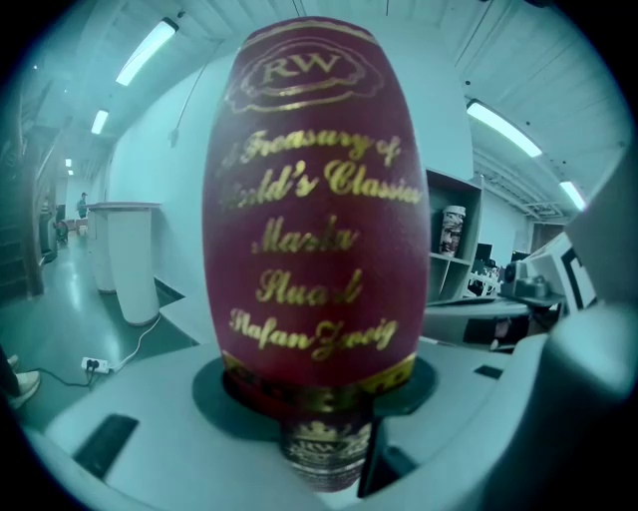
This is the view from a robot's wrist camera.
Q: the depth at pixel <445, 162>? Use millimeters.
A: 506 mm.
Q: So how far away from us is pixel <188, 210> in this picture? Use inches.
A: 29.7 in.
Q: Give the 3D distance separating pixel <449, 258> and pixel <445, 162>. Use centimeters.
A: 46.4 cm.
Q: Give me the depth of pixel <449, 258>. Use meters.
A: 0.440 m.
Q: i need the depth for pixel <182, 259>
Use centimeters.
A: 82.8 cm.
